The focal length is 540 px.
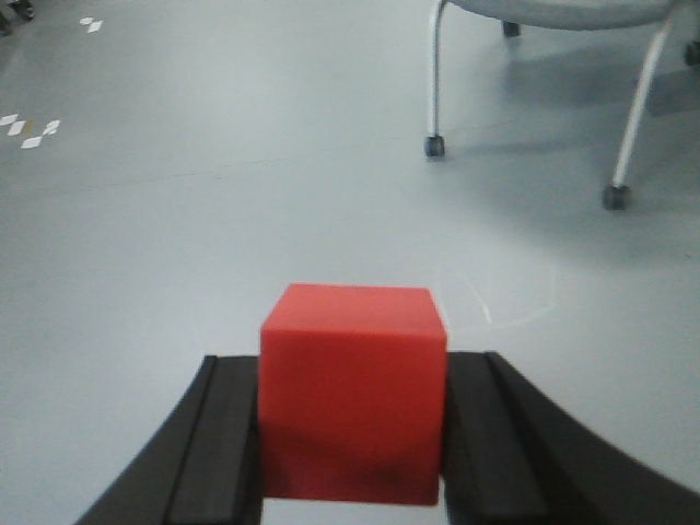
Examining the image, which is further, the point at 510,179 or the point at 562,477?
the point at 510,179

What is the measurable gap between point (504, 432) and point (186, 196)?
161.7cm

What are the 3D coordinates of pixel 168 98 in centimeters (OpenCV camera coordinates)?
(-67.7, -54.8, 204.4)

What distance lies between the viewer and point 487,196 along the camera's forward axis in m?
1.304

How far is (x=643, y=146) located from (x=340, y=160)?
30.48 inches

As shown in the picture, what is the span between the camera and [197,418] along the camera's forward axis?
4.36 inches

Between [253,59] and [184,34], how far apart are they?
2.712 feet

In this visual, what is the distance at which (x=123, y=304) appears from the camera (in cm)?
139.8

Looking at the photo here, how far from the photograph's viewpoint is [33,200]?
1.920 m

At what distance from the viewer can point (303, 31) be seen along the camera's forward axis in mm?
2146

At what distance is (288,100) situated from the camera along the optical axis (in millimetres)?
1830

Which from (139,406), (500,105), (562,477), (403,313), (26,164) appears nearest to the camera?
(562,477)

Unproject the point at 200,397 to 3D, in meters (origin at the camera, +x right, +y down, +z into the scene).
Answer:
(-0.033, 0.034, 0.119)

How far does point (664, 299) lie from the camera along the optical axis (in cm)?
111.0

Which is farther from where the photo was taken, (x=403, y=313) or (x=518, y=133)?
(x=518, y=133)

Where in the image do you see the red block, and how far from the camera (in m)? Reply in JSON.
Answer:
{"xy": [352, 387], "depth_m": 0.114}

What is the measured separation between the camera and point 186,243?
149.5 centimetres

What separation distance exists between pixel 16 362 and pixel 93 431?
0.446 metres
